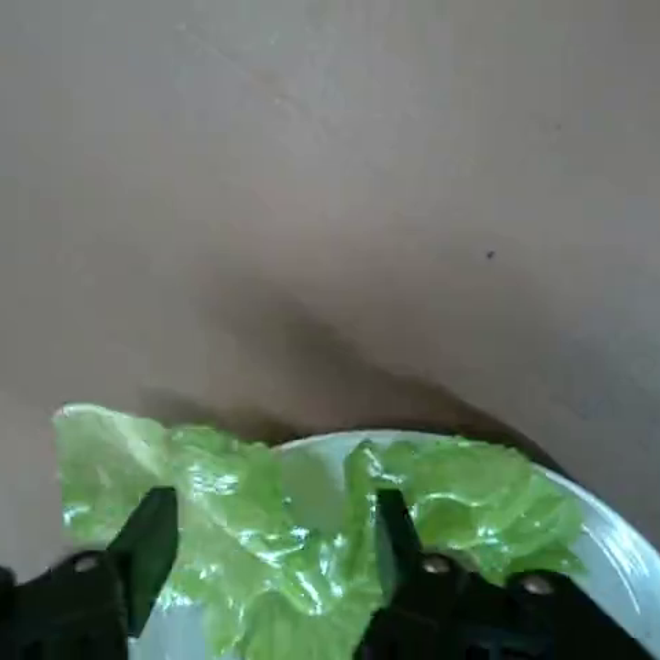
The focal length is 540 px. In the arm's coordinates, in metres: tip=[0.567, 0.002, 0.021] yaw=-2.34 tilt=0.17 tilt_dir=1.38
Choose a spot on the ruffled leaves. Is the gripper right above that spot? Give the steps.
Ruffled leaves: pixel (275, 512)
Where the gripper would land: (277, 510)
Gap right in the image: about 0.001 m
Gap up in the image: about 0.002 m
Image right, in the arm's axes = (cos(yaw), sin(yaw)) = (cos(-2.34), sin(-2.34)) = (-0.696, -0.718)
Image up, in the arm's axes = (-sin(yaw), cos(yaw)) = (0.718, -0.696)
Move = gap right * image right + gap up * image up = 0.001 * (-0.696, -0.718) + 0.002 * (0.718, -0.696) = (0.001, -0.002) m
New position = tip + move = (0.567, 0.002) + (0.001, -0.002) = (0.568, 0.000) m
Distance to move = sqrt(0.001^2 + (-0.002)^2) = 0.002 m
Lined up (within 0.02 m)? 0.002 < 0.02, so yes
